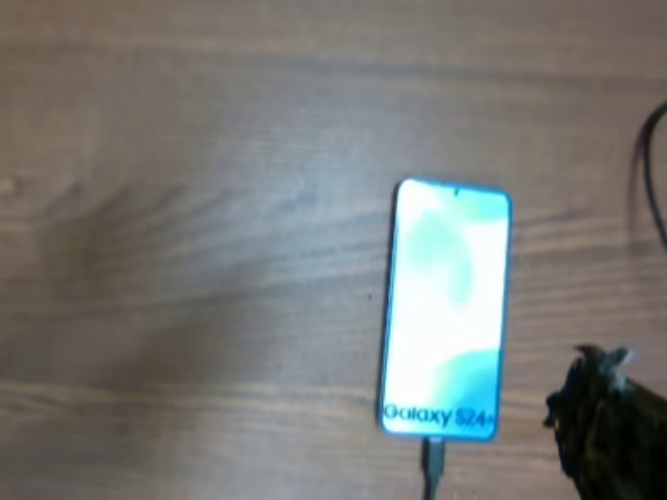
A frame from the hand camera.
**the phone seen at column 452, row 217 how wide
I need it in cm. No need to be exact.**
It measures about 8 cm.

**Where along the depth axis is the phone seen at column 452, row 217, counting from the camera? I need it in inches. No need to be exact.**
I'd estimate 14 in.

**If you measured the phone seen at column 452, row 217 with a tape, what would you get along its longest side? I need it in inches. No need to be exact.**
I'd say 6 in.

